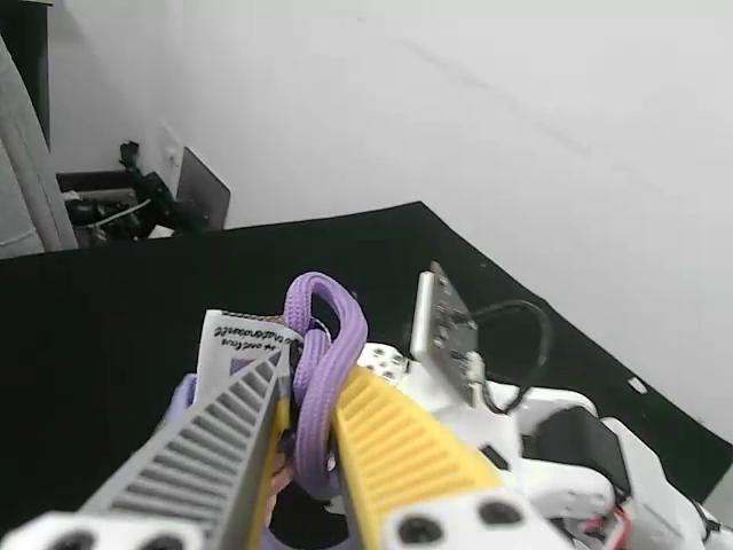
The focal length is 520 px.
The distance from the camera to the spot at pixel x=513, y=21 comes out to 72.6 cm.
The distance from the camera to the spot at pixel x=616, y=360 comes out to 72.0 cm.
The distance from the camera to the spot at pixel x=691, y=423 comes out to 66.2 cm.
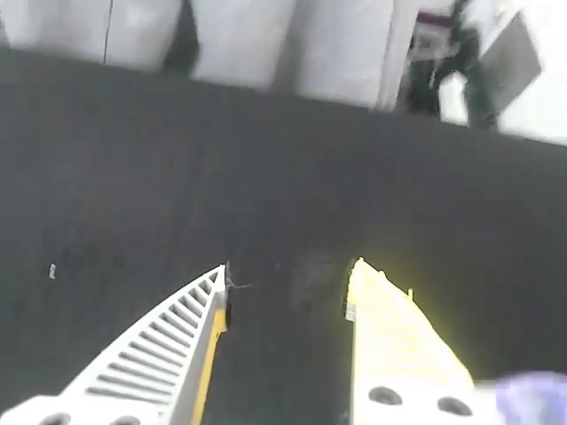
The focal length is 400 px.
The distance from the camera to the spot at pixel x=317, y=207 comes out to 41.9 cm.
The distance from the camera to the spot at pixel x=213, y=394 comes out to 32.6 cm.
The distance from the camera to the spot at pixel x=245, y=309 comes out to 36.1 cm.
